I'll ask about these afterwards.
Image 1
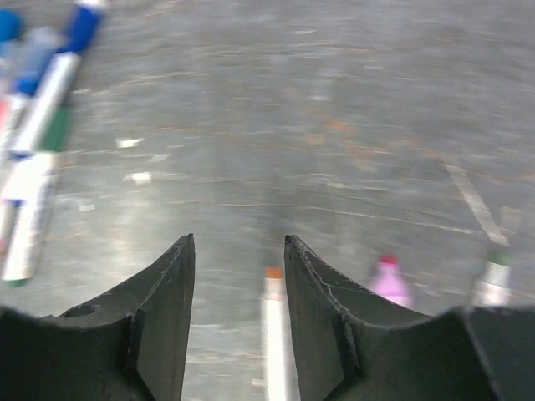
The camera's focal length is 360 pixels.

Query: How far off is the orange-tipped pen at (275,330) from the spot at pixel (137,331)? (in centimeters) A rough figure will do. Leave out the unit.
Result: 19
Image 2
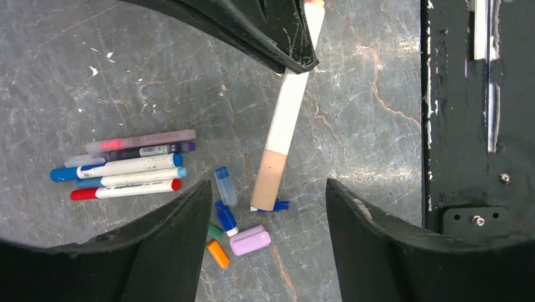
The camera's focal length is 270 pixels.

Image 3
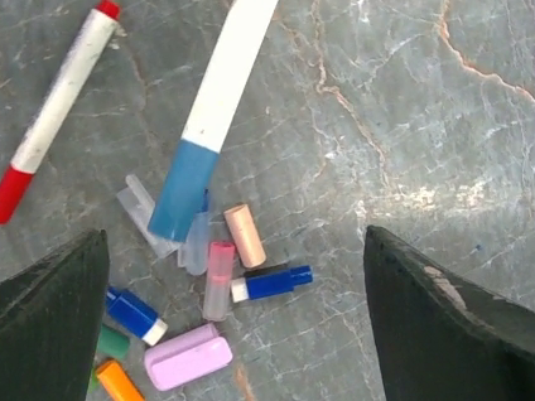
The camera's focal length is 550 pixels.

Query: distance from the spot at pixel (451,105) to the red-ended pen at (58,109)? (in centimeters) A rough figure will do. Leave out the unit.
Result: 20
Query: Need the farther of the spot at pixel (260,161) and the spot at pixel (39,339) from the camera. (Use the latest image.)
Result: spot at pixel (260,161)
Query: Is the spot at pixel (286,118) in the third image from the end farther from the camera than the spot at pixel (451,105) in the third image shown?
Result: no
